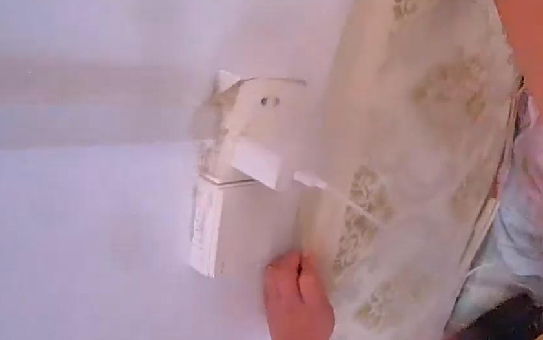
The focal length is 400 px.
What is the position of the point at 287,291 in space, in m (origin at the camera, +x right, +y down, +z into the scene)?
(0.012, 0.131, 0.422)

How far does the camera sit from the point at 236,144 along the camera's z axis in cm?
31.8

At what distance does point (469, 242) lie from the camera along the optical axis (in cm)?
72.4

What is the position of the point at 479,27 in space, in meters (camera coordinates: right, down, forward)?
(0.263, -0.187, 0.441)

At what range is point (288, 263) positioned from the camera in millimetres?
424

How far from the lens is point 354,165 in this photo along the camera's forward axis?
0.431 meters

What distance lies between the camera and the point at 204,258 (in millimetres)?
349

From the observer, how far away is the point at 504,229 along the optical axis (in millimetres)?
762

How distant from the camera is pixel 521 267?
2.509 ft

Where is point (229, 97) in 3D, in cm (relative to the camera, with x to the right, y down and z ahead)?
(-3.5, -5.5, 30.9)

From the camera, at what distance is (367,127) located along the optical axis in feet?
1.376

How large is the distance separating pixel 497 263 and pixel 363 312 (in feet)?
1.510

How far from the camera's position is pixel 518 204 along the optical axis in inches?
28.20
